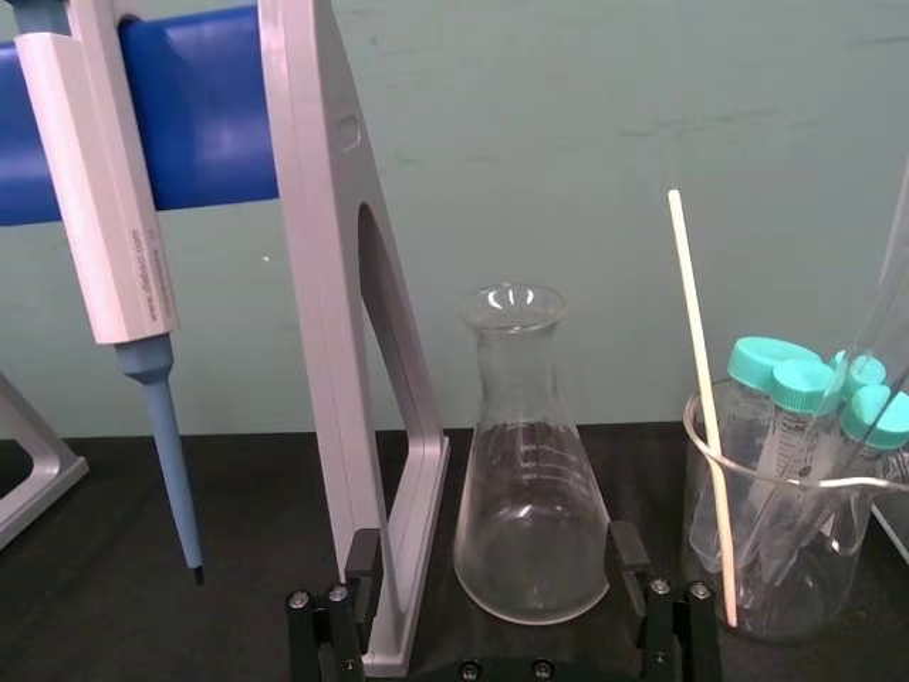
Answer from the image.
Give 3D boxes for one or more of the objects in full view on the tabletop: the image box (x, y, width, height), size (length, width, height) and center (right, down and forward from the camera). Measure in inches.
glass Erlenmeyer flask: [454, 284, 154, 341], [2.4, 2.3, 5.8], [1.3, 2.4, 9.6] in

